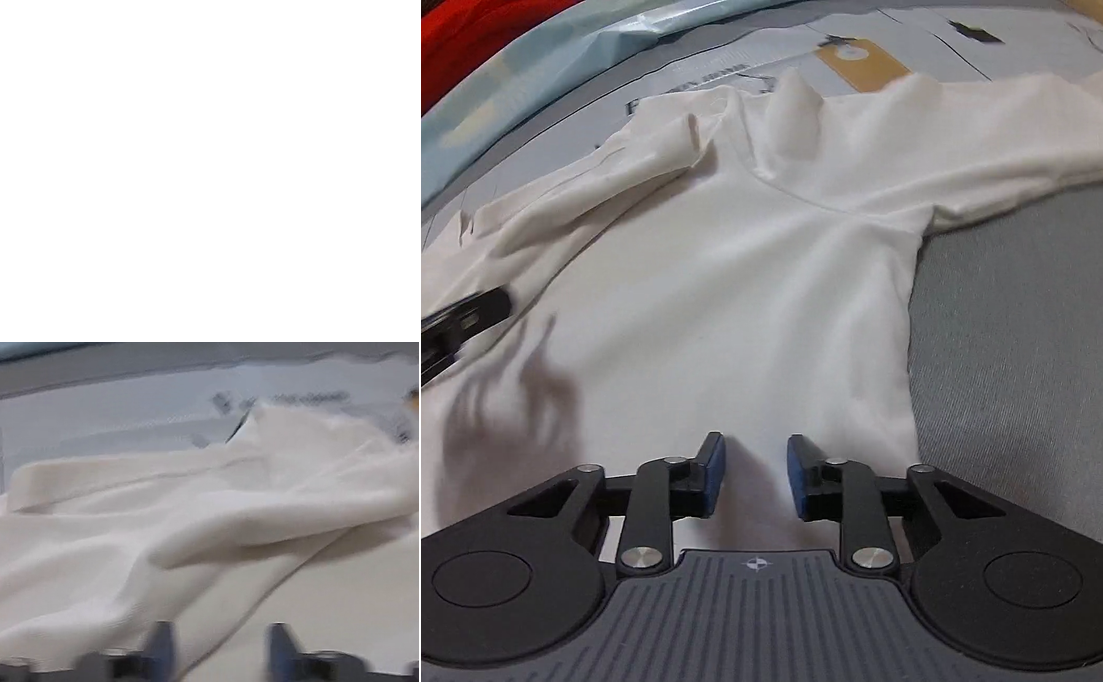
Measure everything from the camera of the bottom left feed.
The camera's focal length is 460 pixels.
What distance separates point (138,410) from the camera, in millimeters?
I'd estimate 336 mm.
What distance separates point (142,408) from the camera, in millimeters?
I'd estimate 338 mm.
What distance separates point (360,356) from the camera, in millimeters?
I'd estimate 469 mm.
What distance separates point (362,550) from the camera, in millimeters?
I'd estimate 226 mm.
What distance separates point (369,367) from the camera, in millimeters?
I'd estimate 448 mm.
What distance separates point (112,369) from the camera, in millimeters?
I'd estimate 386 mm.
